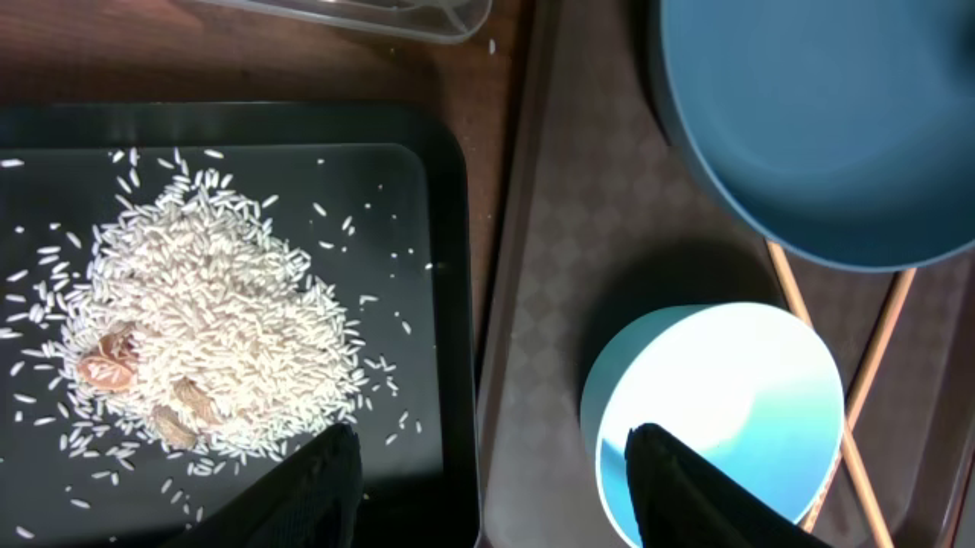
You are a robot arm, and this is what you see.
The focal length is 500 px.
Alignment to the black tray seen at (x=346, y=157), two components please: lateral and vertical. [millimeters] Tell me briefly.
58 millimetres to the left and 27 millimetres up, roughly.

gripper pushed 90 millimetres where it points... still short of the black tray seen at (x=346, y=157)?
yes

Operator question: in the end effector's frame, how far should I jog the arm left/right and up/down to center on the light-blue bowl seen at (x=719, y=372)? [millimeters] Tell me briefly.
It's 116 millimetres to the right and 82 millimetres down.

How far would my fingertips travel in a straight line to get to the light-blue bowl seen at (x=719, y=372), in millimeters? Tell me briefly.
It's 195 millimetres.

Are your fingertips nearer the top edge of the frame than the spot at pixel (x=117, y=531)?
Yes.

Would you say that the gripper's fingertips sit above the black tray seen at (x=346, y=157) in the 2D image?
No.

